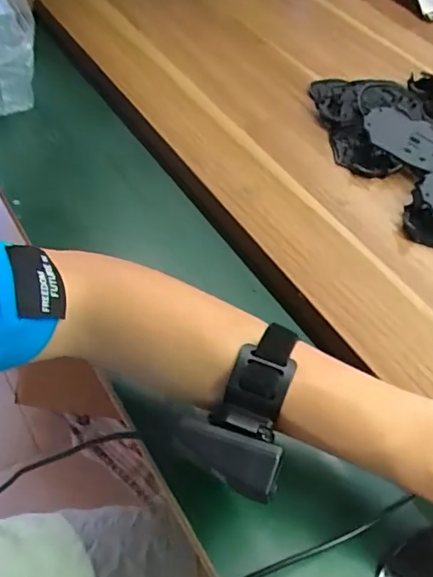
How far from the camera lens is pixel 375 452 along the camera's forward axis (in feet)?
1.037

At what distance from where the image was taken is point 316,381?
12.76 inches

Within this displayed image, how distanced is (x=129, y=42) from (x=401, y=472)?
65.0 cm

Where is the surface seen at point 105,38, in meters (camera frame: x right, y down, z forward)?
(-0.149, -0.331, 0.755)

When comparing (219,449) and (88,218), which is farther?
(88,218)

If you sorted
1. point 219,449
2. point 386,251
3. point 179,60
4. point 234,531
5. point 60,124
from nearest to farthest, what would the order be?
point 219,449 → point 234,531 → point 386,251 → point 60,124 → point 179,60

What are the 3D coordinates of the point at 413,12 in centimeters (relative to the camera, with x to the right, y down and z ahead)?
(31.9, -44.4, 93.0)

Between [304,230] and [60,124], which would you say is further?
[60,124]

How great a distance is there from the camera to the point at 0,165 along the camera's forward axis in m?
0.629

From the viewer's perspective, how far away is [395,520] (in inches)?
14.57

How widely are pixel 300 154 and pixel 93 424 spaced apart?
831 millimetres

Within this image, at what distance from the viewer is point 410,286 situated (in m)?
0.501

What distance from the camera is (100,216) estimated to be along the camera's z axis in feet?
2.044

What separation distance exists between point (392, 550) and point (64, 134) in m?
0.557

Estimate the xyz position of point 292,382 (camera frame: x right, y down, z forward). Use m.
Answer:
(0.045, 0.057, 0.324)

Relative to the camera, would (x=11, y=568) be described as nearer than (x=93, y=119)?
Yes

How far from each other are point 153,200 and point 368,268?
0.795 feet

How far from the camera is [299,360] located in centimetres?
33.2

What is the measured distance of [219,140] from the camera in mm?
617

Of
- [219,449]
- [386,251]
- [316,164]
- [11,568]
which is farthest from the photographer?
[316,164]

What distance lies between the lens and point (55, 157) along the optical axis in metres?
0.641

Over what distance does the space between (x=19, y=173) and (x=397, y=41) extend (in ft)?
1.885

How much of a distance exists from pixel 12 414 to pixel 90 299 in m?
0.926
